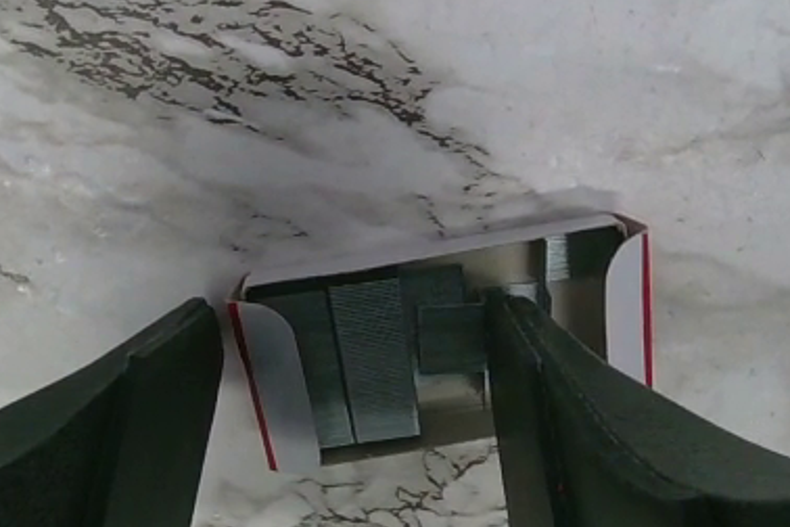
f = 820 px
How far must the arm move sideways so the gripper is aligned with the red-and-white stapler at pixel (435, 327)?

Close to 1.5 centimeters to the right.

